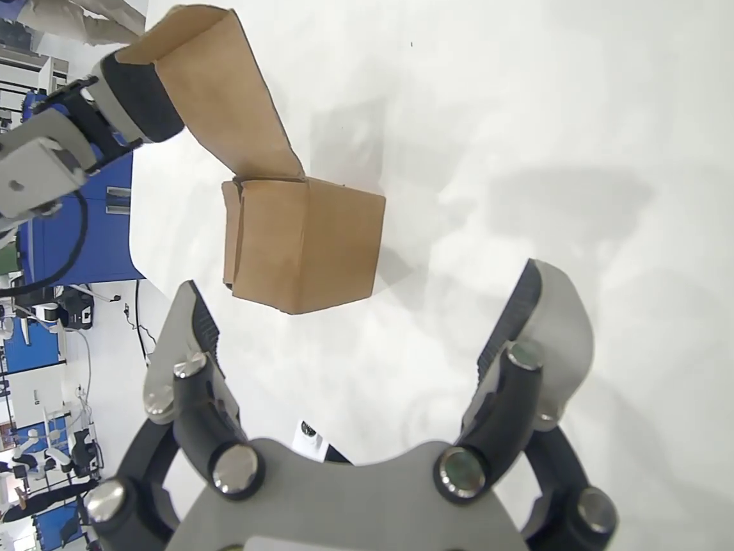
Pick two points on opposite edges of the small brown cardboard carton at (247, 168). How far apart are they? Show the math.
Actual span: about 18.5 cm
Endpoints: (143, 36), (351, 301)
Span in pixels = sqrt((351 - 143)^2 + (301 - 36)^2) = 337 px
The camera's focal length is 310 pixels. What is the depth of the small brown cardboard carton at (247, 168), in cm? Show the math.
Distance = focal length * actual span / span in pixels = 310 * 18.5 / 337 = 17.0 cm
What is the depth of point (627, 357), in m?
0.15
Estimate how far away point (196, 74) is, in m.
0.15
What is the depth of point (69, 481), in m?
3.99
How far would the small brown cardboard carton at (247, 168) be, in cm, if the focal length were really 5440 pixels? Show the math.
Distance = focal length * actual span / span in pixels = 5440 * 18.5 / 337 = 298.6 cm
